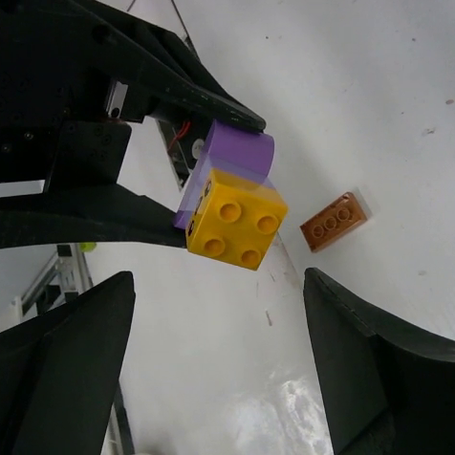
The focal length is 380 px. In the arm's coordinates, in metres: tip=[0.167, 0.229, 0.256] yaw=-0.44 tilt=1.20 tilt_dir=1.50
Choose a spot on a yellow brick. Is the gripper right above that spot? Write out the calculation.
Yellow brick: pixel (240, 213)
Spot straight below the gripper: (420, 284)
Error right in the picture ~ 0.011 m (measured in the arm's xy plane; from this camera angle, the point appears left of the landing spot)
Error up in the picture ~ 0.024 m
Picture right, in the arm's axes = (cos(yaw), sin(yaw)) = (cos(-0.44), sin(-0.44)) = (0.905, -0.426)
Picture up, in the arm's axes = (-sin(yaw), cos(yaw)) = (0.426, 0.905)
Move = error right * picture right + error up * picture up = 0.011 * (0.905, -0.426) + 0.024 * (0.426, 0.905) = (0.020, 0.017) m
Goal = tip + move = (0.167, 0.229) + (0.020, 0.017) = (0.187, 0.246) m
Distance to move = sqrt(0.020**2 + 0.017**2) = 0.026 m
Lined up (within 0.02 m)? 0.026 >= 0.02, so no
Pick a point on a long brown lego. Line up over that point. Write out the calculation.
Long brown lego: pixel (343, 215)
Spot straight below the gripper: (420, 284)
Error right in the picture ~ -0.061 m
Error up in the picture ~ 0.068 m
Picture right, in the arm's axes = (cos(yaw), sin(yaw)) = (cos(-0.44), sin(-0.44)) = (0.905, -0.426)
Picture up, in the arm's axes = (-sin(yaw), cos(yaw)) = (0.426, 0.905)
Move = error right * picture right + error up * picture up = -0.061 * (0.905, -0.426) + 0.068 * (0.426, 0.905) = (-0.026, 0.088) m
Goal = tip + move = (0.167, 0.229) + (-0.026, 0.088) = (0.141, 0.317) m
Distance to move = sqrt((-0.026)**2 + 0.088**2) = 0.092 m
Lined up before moving (within 0.02 m)? 0.092 >= 0.02, so no
